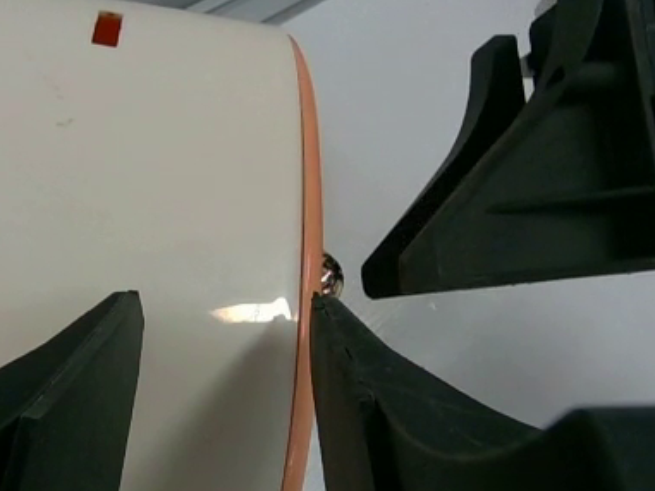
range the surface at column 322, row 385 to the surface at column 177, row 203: 58 mm
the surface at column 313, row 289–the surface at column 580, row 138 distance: 106 mm
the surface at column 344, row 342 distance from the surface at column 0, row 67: 114 mm
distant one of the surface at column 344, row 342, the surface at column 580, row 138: the surface at column 580, row 138
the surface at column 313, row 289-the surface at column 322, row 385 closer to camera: the surface at column 322, row 385
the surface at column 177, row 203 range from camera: 159 mm
